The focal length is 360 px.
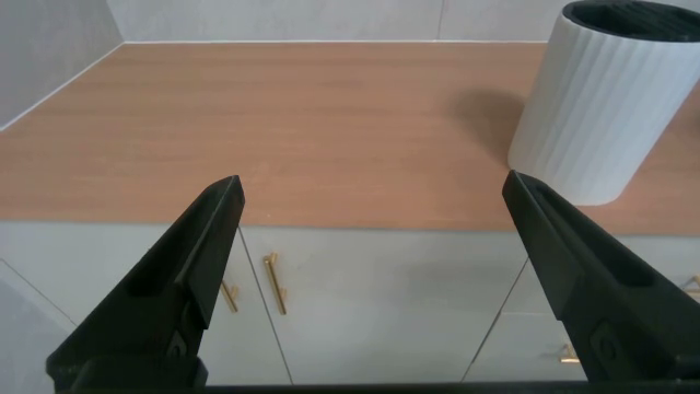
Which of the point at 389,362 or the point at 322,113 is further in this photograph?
the point at 389,362

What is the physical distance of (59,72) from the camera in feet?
2.324

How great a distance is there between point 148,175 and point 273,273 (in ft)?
0.745

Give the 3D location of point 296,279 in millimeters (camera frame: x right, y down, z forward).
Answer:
(-74, 118, 535)

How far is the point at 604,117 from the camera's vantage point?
0.354 m

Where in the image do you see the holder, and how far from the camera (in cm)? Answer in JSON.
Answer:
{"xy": [596, 109], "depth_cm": 35.3}

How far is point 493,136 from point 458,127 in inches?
2.18

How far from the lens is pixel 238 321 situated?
0.664m

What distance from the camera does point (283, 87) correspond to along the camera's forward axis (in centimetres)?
67.9

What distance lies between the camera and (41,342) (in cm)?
64.3

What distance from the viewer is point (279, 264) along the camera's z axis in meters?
0.504

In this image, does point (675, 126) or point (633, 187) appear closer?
point (633, 187)

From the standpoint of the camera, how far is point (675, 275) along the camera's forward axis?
507mm

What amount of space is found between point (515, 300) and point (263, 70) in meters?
0.647

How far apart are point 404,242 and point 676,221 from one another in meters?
0.331

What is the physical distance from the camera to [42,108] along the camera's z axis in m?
0.650

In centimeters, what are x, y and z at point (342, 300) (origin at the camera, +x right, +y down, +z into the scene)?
(-0.5, 16.4, 58.5)

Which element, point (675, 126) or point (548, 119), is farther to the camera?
point (675, 126)
